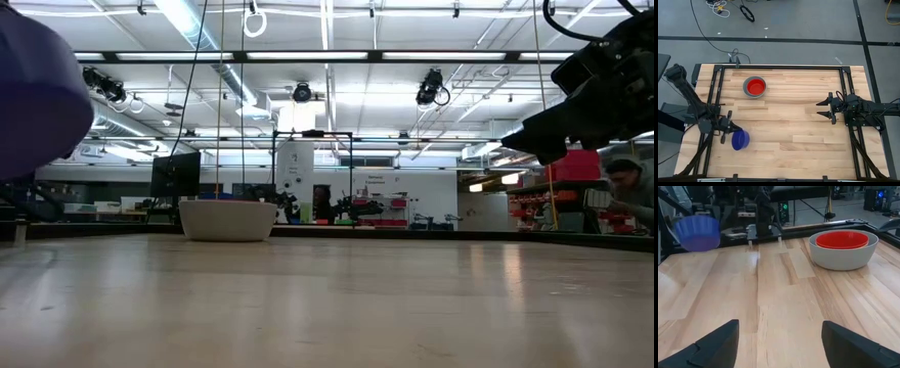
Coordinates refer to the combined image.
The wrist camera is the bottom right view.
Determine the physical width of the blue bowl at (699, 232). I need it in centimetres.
Around 10.2 centimetres
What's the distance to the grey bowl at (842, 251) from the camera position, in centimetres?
Around 41.6 centimetres
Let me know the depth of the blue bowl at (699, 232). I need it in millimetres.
Around 441 millimetres
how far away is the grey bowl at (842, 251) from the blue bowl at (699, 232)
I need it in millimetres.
Around 324 millimetres
